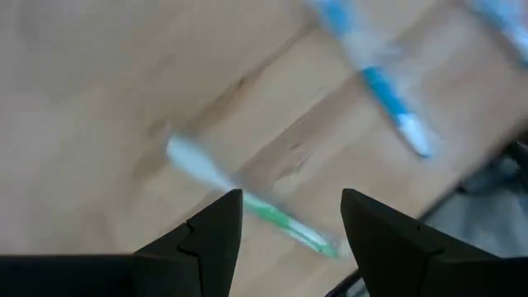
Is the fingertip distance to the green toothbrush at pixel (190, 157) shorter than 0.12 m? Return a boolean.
True
